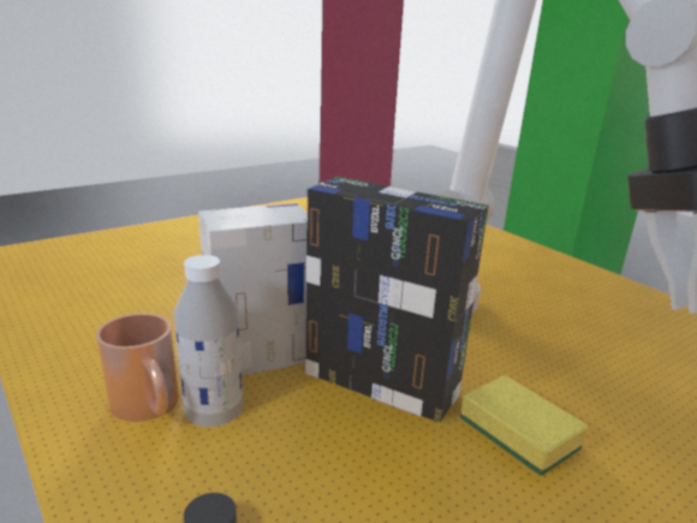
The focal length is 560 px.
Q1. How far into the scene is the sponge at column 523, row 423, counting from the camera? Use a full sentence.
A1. The sponge at column 523, row 423 has a depth from the camera of 51 centimeters.

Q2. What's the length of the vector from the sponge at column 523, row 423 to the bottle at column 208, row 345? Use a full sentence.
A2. The actual distance between the sponge at column 523, row 423 and the bottle at column 208, row 345 is close to 30 centimeters.

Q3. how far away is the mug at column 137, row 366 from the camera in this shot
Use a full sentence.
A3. The scene depth at the mug at column 137, row 366 is 52 centimeters.

